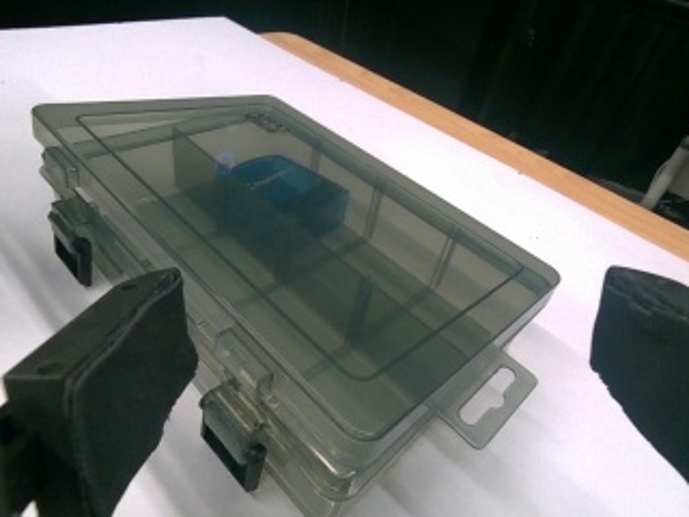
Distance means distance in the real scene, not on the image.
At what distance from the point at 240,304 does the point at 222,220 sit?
0.054 meters

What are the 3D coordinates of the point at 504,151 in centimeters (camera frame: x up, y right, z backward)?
(10.2, 15.4, -44.7)

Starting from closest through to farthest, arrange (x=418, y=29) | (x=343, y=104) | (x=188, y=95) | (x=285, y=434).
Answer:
1. (x=285, y=434)
2. (x=188, y=95)
3. (x=343, y=104)
4. (x=418, y=29)

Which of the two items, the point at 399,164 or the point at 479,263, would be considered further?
the point at 399,164

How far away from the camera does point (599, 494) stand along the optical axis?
174mm

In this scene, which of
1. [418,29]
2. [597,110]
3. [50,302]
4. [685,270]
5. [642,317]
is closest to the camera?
[642,317]

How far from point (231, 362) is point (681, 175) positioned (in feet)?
5.452

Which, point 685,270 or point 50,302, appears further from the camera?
point 685,270

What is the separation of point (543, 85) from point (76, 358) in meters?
2.120

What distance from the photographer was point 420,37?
4.576ft

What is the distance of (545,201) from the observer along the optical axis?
13.43 inches

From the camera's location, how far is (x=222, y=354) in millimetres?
140

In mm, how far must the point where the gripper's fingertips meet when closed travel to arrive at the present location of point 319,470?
53

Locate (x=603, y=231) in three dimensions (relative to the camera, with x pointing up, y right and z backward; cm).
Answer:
(1.9, 18.1, -32.3)

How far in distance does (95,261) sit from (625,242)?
1.059ft

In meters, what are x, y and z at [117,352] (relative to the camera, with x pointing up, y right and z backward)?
(-0.013, -0.033, -0.067)

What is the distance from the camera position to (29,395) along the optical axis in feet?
0.190

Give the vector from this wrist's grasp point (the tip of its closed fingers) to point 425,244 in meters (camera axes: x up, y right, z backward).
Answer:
(0.016, 0.031, -0.124)

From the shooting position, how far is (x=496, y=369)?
16.4 centimetres

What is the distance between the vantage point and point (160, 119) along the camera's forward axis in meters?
0.241

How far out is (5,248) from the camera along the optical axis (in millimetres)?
217

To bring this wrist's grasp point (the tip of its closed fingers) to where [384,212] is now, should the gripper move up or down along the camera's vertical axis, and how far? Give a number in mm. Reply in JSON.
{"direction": "up", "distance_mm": 33}

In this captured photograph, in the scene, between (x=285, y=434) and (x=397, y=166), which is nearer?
(x=285, y=434)

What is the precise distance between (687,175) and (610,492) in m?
1.560

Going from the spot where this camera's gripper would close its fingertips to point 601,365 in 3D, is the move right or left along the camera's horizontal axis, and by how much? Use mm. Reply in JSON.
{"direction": "right", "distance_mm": 40}

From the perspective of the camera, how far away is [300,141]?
271 mm
